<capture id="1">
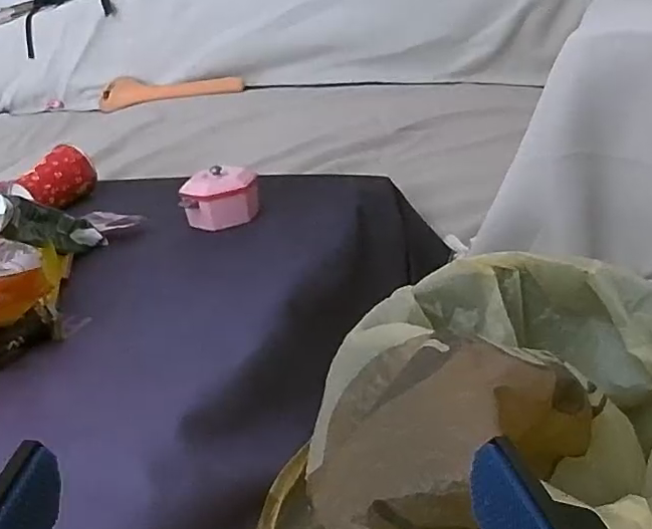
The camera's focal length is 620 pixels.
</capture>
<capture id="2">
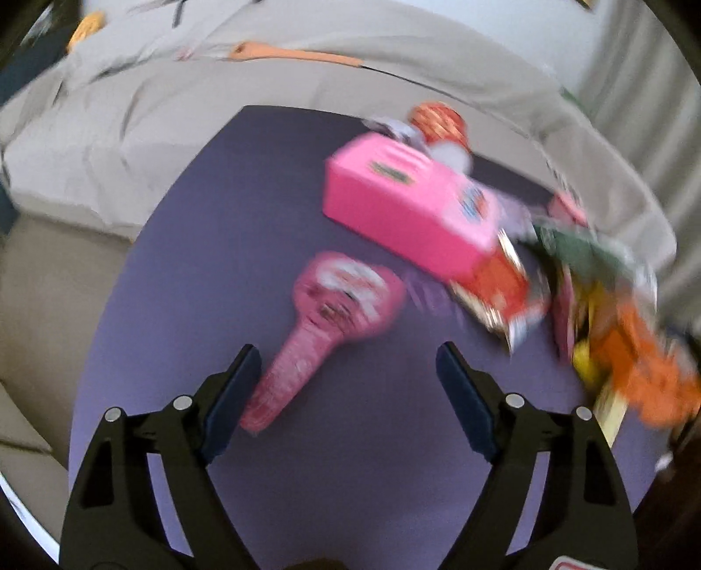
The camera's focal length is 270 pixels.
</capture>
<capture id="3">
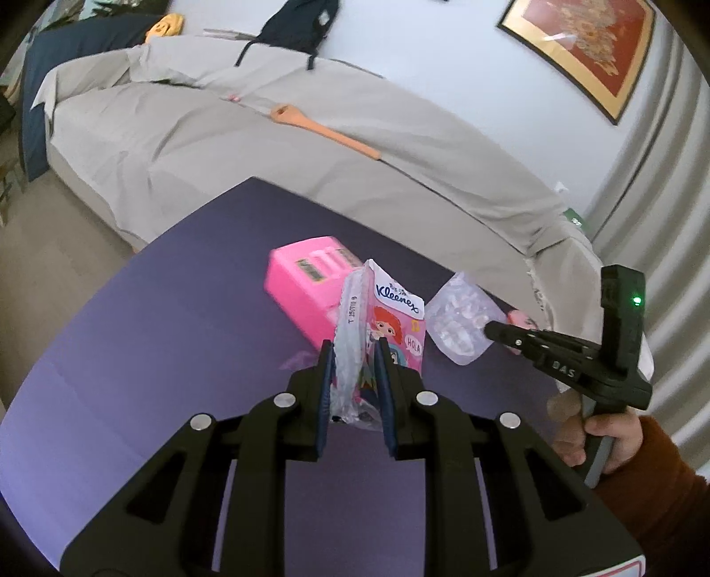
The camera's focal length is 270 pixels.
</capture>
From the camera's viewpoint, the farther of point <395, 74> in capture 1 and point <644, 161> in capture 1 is point <395, 74> in capture 1.
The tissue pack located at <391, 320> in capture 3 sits 0.16 m from the camera.
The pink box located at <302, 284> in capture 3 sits 0.21 m from the camera.
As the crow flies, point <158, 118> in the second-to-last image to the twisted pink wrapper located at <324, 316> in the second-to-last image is 0.56 m.
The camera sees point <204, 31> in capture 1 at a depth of 1.25 m.
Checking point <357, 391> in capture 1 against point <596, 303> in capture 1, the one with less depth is point <357, 391> in capture 1.
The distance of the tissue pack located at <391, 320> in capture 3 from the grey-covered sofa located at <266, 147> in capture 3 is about 0.64 m.
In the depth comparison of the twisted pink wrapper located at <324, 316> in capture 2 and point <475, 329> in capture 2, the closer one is the twisted pink wrapper located at <324, 316> in capture 2.
